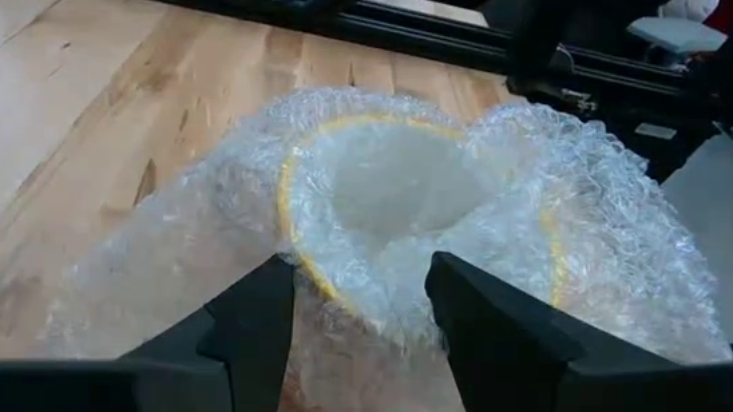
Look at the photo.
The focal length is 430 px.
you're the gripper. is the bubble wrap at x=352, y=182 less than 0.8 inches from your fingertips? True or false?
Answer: False
